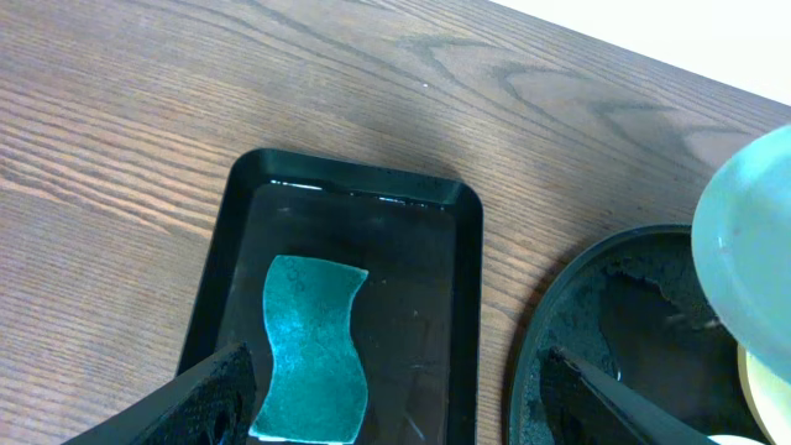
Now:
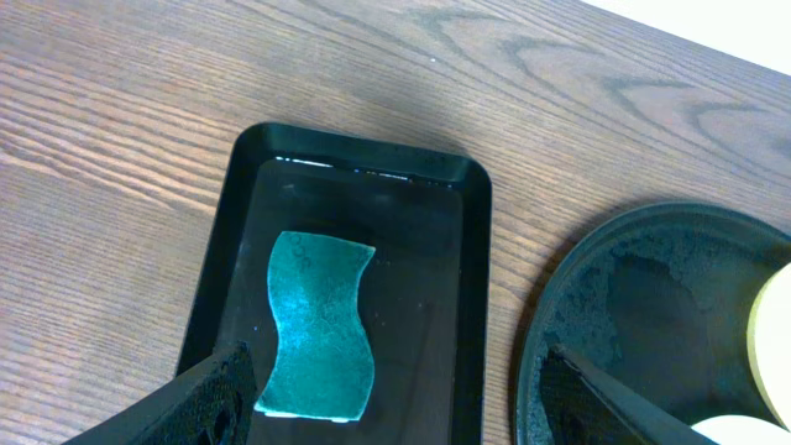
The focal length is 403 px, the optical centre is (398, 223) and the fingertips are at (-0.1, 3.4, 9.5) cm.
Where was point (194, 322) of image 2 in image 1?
[189, 346]
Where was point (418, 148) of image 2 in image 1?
[411, 173]
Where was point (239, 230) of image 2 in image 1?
[234, 253]
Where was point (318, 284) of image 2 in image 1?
[311, 307]
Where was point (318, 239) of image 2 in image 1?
[311, 262]
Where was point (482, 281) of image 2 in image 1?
[474, 303]
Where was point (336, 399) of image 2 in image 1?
[330, 423]
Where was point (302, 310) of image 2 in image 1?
[296, 334]
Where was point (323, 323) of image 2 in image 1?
[316, 346]
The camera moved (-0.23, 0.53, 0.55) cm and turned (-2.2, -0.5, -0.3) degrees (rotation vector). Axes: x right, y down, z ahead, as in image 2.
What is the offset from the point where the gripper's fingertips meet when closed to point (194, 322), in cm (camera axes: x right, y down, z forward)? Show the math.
In image 1: (189, 346)
Lens distortion: small
With the camera's turn undone = (189, 346) rotated by (2.2, 0.5, 0.3) degrees = (195, 328)
Parallax in y = 328 - 322 = 6 px, too small to triangulate
Depth ≈ 25.2 cm
Right of the camera = (x - centre x) · depth / focal length = (194 - 398) · 25.2 / 403 = -12.8 cm
Down from the camera = (y - centre y) · depth / focal length = (322 - 223) · 25.2 / 403 = 6.2 cm
From the fingertips = (right, down, depth) - fingertips = (-12.8, 6.2, 25.2) - (-0.1, 3.4, 9.5) = (-12.7, 2.8, 15.7) cm
Would the fingertips close on that exact spot? no
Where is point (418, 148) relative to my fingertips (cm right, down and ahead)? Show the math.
In image 1: (411, 173)
Lens distortion: small
With the camera's turn undone = (411, 173) rotated by (2.2, 0.5, 0.3) degrees = (415, 157)
Parallax in y = 157 - 148 = 9 px, too small to triangulate
Depth ≈ 30.3 cm
Right of the camera = (x - centre x) · depth / focal length = (418 - 398) · 30.3 / 403 = 1.5 cm
Down from the camera = (y - centre y) · depth / focal length = (148 - 223) · 30.3 / 403 = -5.6 cm
From the fingertips = (right, down, depth) - fingertips = (1.5, -5.6, 30.3) - (-0.1, 3.4, 9.5) = (1.6, -9.0, 20.8) cm
Would the fingertips close on that exact spot? no
